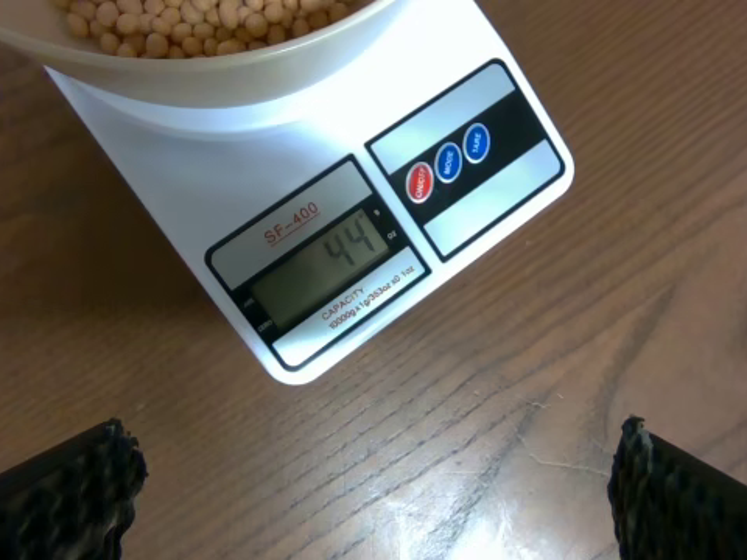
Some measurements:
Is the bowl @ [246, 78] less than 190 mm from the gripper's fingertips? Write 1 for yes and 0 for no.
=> 1
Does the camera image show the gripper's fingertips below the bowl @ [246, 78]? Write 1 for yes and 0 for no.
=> 1
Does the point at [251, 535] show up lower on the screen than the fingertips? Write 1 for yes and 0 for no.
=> 1
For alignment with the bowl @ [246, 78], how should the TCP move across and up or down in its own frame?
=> left 31 mm, then up 63 mm
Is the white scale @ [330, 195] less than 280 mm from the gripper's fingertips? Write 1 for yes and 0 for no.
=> 1
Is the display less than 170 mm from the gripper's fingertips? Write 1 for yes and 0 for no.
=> 1
